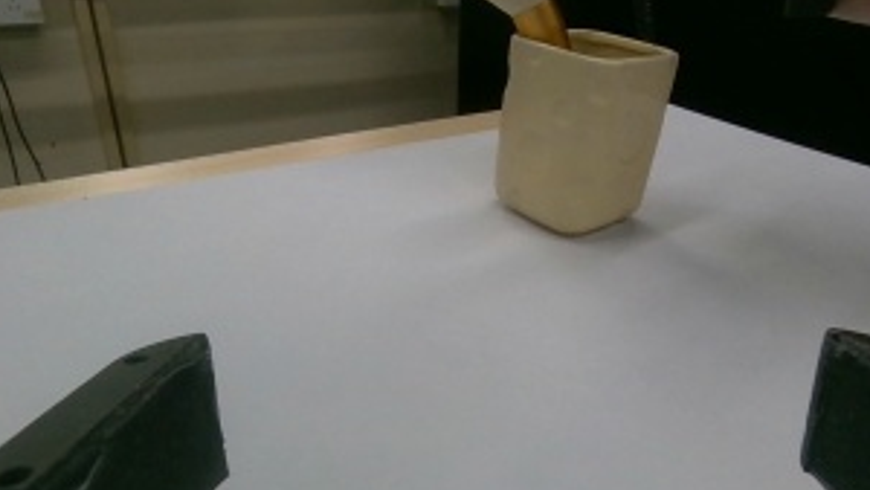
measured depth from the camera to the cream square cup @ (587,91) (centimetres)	35
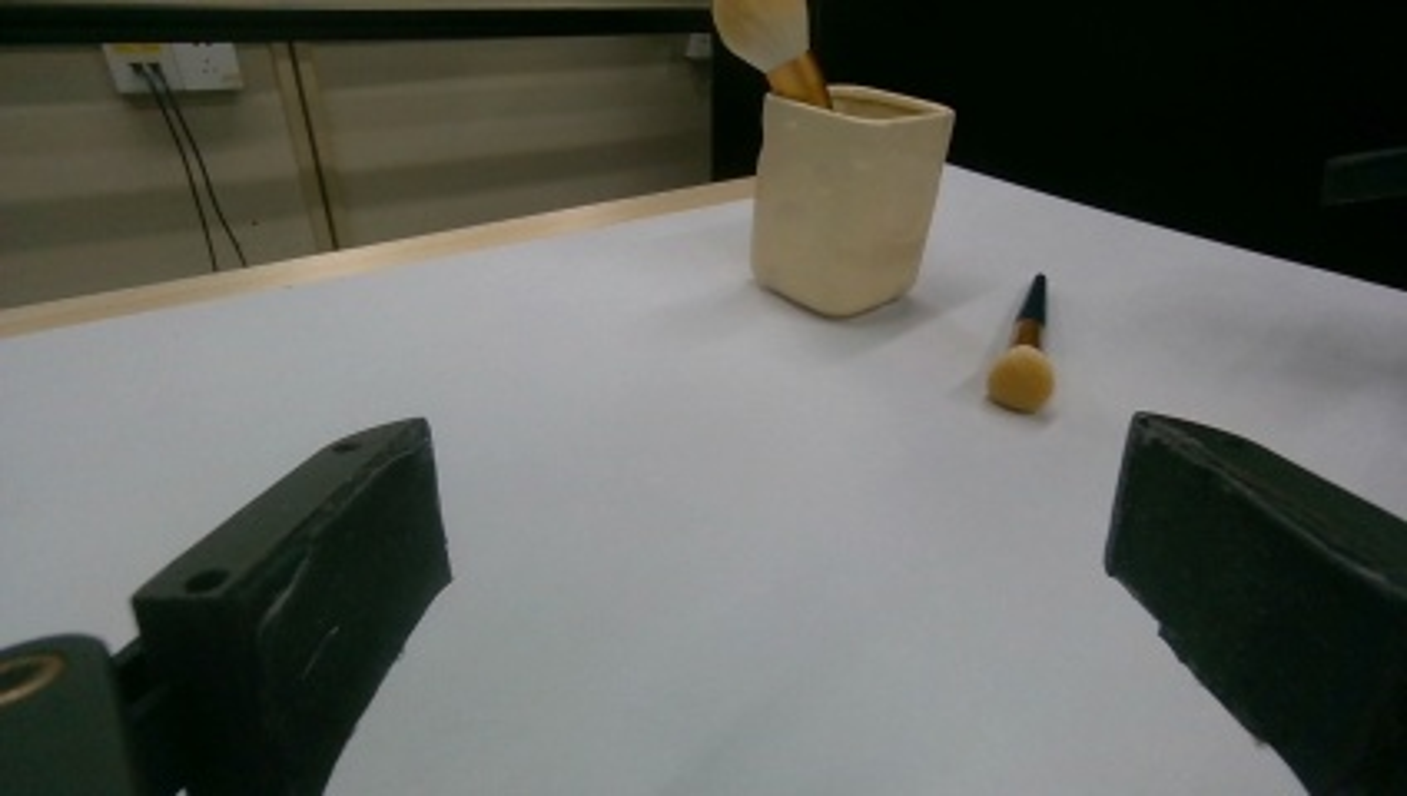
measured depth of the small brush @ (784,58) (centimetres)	36
